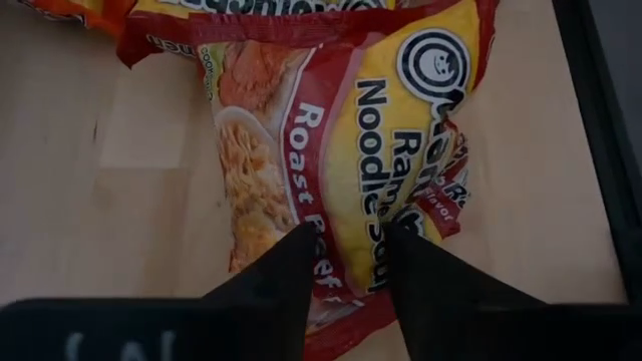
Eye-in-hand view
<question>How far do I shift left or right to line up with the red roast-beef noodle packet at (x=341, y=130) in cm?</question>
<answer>left 0.5 cm</answer>
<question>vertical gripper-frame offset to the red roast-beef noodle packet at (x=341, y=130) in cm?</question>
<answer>up 3.8 cm</answer>
